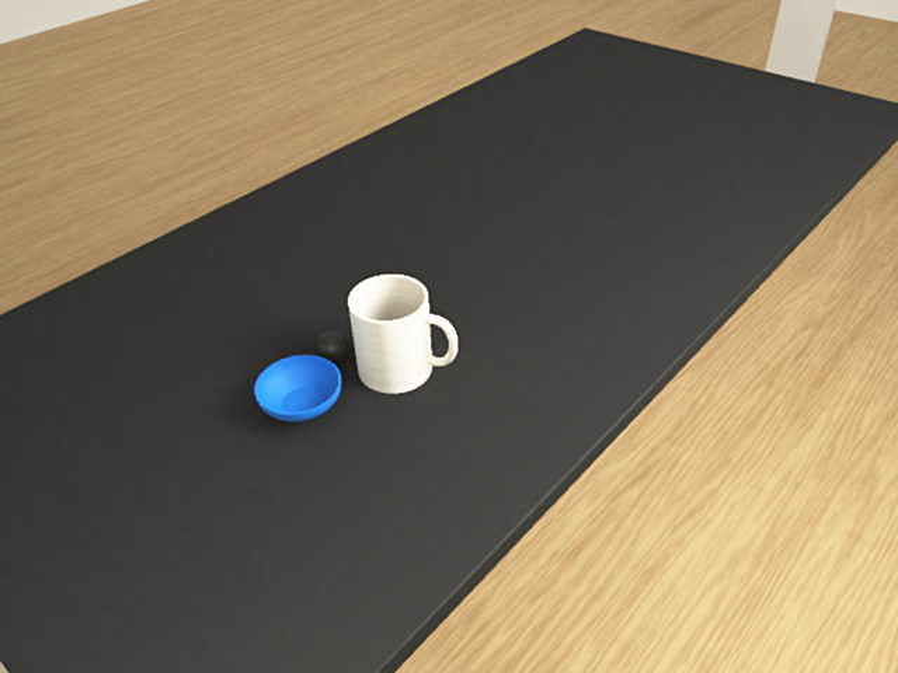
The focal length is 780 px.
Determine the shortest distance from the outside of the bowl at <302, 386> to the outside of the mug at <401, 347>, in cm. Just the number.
2.7
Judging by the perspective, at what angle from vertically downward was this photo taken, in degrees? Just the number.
50
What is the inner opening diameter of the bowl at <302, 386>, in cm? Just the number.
9.3
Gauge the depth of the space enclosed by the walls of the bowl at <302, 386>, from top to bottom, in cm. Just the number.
3.0
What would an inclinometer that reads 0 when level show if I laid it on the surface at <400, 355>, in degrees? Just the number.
90
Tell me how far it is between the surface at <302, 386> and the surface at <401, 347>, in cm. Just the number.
13.8
